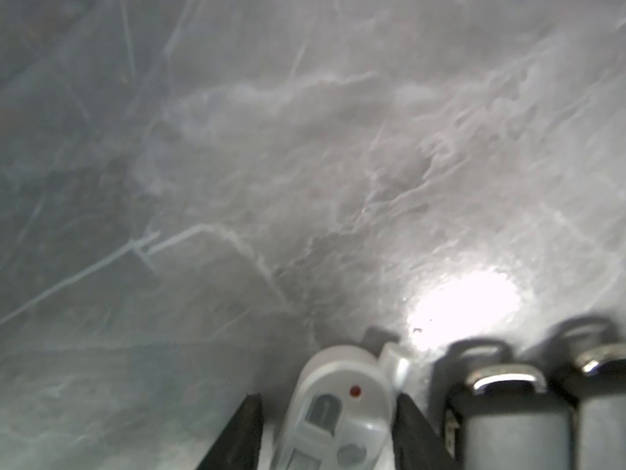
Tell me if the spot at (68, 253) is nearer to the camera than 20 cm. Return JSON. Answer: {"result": true}
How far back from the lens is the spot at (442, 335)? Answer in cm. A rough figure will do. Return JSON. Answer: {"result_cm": 9}
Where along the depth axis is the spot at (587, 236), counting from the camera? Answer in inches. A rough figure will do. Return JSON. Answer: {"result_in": 3}
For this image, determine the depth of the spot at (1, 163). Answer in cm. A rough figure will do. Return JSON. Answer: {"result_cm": 9}
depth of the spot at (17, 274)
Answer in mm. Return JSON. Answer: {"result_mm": 92}
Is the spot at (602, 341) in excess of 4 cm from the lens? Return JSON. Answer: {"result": true}
